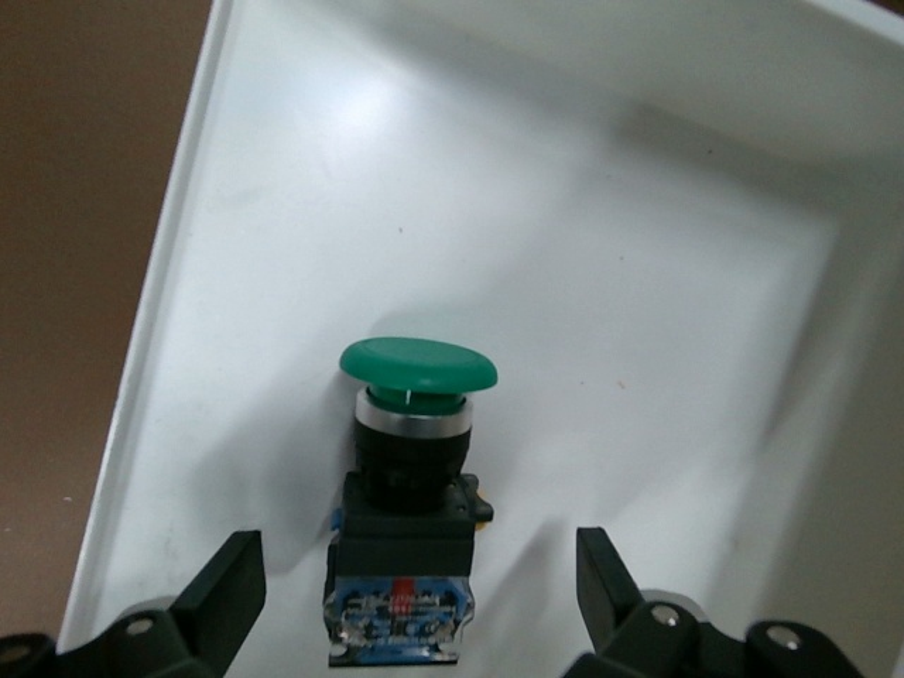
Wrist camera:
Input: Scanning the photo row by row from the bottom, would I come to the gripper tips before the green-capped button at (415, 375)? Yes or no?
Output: yes
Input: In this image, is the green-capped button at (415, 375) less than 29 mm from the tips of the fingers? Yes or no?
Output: no
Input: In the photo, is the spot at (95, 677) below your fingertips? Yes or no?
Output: yes
